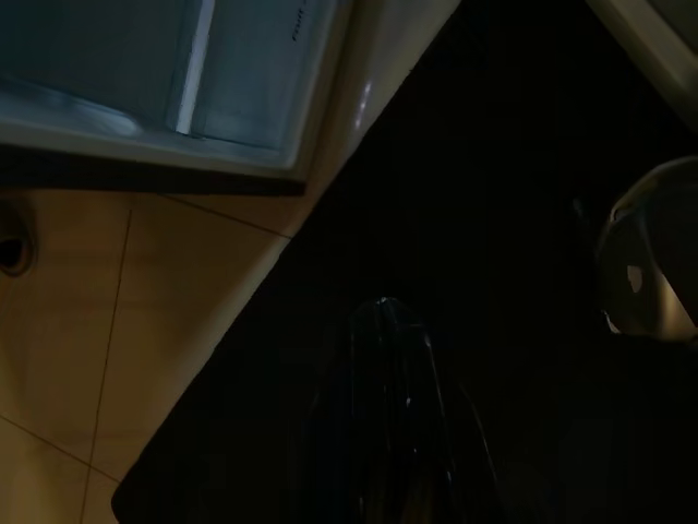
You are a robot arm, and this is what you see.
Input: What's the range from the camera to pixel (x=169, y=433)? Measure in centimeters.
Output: roughly 78.7 centimeters
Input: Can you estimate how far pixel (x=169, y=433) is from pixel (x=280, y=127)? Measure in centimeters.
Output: roughly 60.9 centimeters
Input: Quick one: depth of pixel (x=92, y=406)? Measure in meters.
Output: roughly 0.815 meters
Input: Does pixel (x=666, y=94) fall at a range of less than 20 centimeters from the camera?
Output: no
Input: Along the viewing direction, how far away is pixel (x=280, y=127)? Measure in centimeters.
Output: roughly 49.2 centimeters
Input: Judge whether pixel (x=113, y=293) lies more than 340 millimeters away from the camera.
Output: yes
